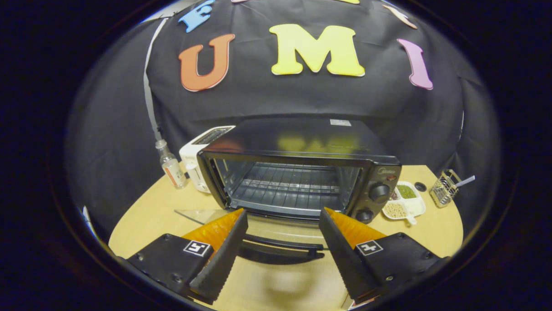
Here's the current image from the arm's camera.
How much further from the camera does the spot at pixel (x=380, y=116) appear to be than the spot at pixel (x=368, y=139), in cm? by 22.2 cm
Does the toaster oven at (x=303, y=170) fall at a range of less than 67 cm from the camera? yes
Which of the two, the spot at pixel (x=402, y=171) or the spot at pixel (x=241, y=138), is further from the camera? the spot at pixel (x=402, y=171)
Checking: how far is the spot at pixel (x=218, y=136) from my camera right now, in cm? Looks like 42.2 cm.
